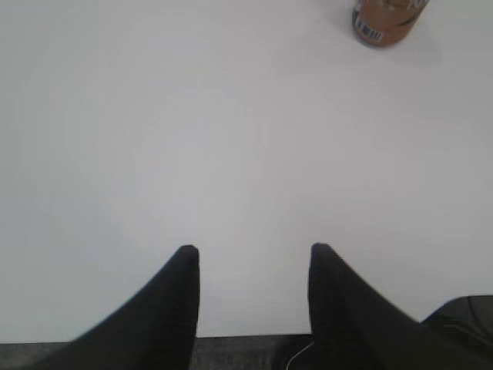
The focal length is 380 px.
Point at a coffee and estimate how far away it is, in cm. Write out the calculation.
Position in the image: (383, 21)
Opposite edges: (352, 23), (414, 23)
Apparent span = 414 − 352 = 62 px
Actual span ≈ 5.7 cm
Depth = focal length × actual span ÷ apparent span = 380 × 5.7 ÷ 62 = 34.9 cm
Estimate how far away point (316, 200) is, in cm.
32.3
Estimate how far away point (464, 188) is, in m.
0.33
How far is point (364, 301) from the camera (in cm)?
8.5
